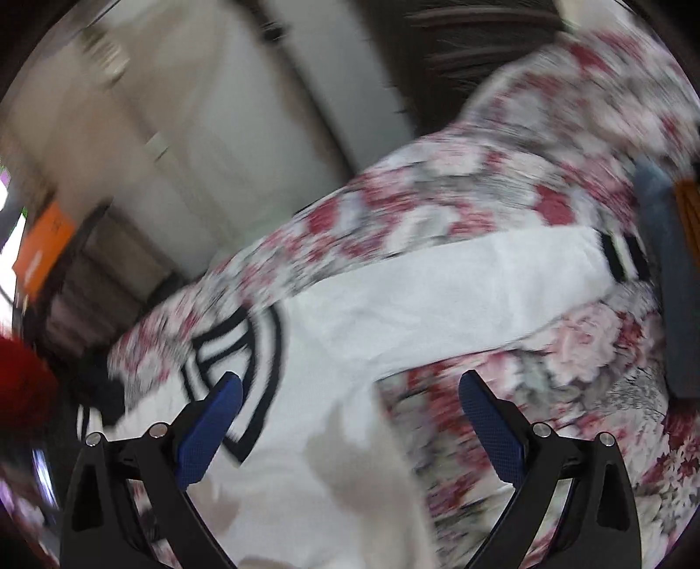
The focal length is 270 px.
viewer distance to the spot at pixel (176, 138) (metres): 0.568
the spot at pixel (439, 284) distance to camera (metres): 0.273
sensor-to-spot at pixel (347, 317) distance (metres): 0.305
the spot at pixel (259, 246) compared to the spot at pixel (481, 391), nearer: spot at pixel (481, 391)
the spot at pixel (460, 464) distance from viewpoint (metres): 0.166
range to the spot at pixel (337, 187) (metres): 0.838
